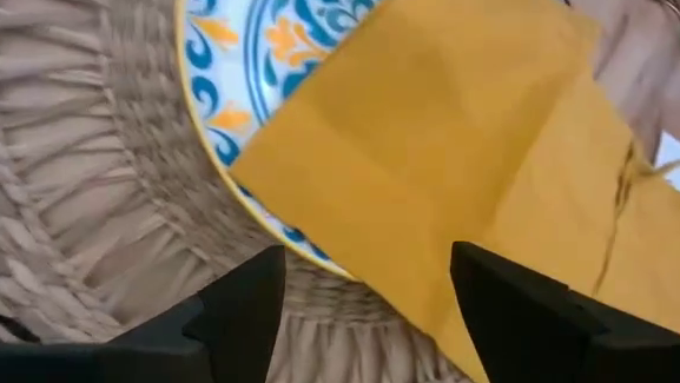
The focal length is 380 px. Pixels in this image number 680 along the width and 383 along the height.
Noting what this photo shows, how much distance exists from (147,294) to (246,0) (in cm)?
12.7

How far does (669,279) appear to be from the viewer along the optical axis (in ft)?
0.983

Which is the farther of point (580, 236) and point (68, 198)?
point (580, 236)

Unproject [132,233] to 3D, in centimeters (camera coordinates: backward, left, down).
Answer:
(-14.7, 8.1, 1.7)

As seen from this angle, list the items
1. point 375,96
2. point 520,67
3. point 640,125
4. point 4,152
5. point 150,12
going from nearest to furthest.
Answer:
point 4,152 < point 150,12 < point 375,96 < point 520,67 < point 640,125

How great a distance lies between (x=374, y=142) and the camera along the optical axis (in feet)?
0.602

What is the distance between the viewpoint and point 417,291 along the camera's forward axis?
0.591ft

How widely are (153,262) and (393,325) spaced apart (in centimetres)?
11.6

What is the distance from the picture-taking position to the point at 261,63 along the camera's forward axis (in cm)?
16.1

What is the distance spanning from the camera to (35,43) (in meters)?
0.140

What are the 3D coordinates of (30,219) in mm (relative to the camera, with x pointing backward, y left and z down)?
(-134, 111, 10)

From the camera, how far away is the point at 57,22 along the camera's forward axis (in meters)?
0.144

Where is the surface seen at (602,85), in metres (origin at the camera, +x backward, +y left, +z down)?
(-0.298, -0.205, -0.083)

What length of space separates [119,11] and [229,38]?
4.6 centimetres

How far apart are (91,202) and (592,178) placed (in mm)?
297

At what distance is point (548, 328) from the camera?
0.066 meters

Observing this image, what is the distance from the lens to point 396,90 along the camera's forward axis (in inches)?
7.52

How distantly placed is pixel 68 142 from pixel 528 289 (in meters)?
0.159

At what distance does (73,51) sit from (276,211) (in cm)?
10.0

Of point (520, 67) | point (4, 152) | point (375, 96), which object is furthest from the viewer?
point (520, 67)

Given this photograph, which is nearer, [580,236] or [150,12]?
[150,12]

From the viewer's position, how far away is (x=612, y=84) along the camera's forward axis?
0.996 ft

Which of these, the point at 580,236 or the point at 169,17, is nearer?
the point at 169,17
